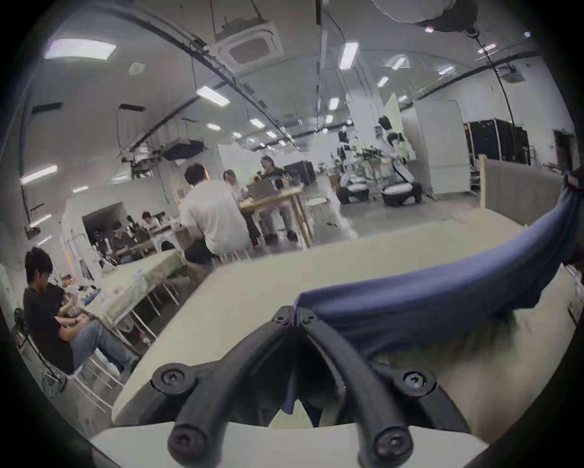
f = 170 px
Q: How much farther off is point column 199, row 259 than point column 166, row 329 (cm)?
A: 80.0 centimeters
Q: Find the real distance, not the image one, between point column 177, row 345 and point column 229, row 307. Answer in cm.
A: 28.5 centimeters
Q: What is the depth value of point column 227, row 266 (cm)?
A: 108.7 centimeters
